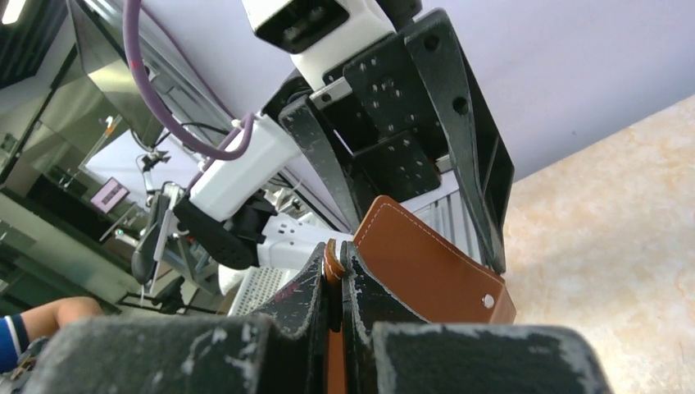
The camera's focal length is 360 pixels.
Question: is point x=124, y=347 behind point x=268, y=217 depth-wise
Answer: no

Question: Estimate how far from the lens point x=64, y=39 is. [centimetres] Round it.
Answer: 358 cm

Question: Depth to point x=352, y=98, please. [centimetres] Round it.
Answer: 21 cm

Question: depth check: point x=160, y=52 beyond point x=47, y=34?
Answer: no

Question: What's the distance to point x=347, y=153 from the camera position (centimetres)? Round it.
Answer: 23 cm

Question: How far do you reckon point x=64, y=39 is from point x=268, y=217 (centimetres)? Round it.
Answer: 451 cm

